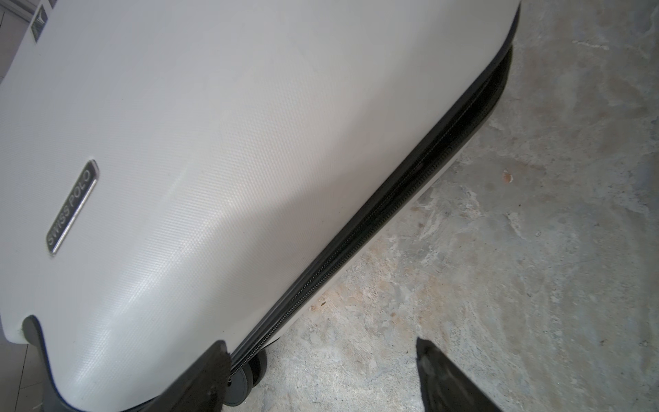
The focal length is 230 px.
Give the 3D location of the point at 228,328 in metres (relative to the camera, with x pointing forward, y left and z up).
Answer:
(0.135, 0.052, -0.058)

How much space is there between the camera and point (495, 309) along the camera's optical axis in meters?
0.213

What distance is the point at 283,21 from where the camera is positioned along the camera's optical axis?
0.096 m

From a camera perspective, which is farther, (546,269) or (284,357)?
(284,357)

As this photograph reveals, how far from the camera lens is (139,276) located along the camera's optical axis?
0.382 feet

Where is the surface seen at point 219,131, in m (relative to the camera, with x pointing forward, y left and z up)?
(0.104, 0.044, 0.038)

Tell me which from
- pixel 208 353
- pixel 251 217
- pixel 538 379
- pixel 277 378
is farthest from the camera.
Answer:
pixel 277 378

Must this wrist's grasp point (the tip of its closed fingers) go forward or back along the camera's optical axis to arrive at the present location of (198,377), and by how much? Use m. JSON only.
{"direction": "back", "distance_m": 0.023}

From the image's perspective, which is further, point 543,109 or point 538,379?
point 543,109

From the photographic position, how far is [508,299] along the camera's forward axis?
0.210 m

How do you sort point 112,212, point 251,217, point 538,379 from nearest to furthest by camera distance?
point 251,217, point 112,212, point 538,379

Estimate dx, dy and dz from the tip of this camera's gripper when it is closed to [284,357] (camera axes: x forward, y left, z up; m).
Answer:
(0.199, 0.041, -0.109)

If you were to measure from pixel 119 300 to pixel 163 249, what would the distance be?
0.128 ft

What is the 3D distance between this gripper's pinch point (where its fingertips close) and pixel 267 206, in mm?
62

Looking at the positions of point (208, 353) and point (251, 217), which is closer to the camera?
point (208, 353)

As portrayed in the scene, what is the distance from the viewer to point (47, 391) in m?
0.140

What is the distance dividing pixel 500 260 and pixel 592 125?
132 millimetres

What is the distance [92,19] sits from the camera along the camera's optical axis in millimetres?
143

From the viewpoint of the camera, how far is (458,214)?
235 millimetres

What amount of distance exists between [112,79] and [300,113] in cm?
12.1

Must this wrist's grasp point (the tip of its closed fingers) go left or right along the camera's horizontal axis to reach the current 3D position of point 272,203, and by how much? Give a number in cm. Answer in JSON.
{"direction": "left", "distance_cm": 2.0}

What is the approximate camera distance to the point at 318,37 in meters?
0.094

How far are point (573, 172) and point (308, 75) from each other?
253 millimetres

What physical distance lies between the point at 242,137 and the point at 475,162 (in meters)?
0.236

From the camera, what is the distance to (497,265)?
216 mm

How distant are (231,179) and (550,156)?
0.276m

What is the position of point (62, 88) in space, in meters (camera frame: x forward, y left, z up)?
(0.150, 0.165, 0.082)
